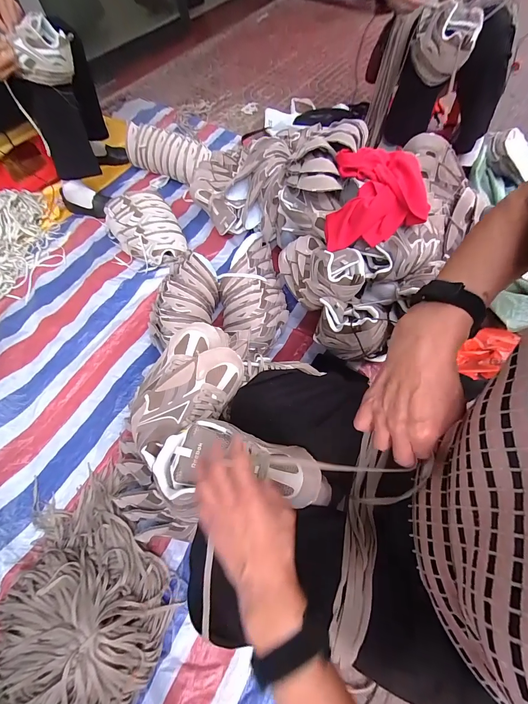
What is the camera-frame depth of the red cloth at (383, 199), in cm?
74.5
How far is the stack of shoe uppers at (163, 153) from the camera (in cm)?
121.3
